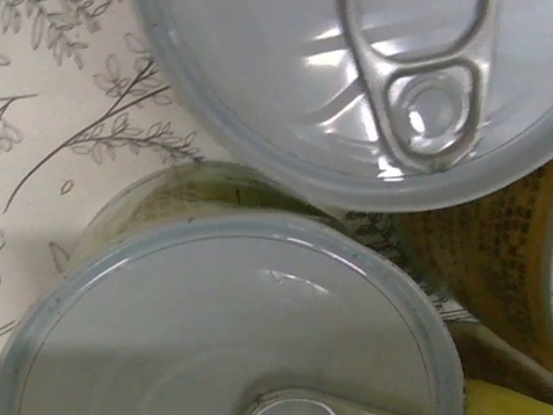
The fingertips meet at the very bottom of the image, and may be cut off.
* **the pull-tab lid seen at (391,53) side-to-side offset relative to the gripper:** 2.1 cm right
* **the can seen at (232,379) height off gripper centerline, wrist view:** 1.5 cm up
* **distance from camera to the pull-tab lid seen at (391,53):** 7.1 cm
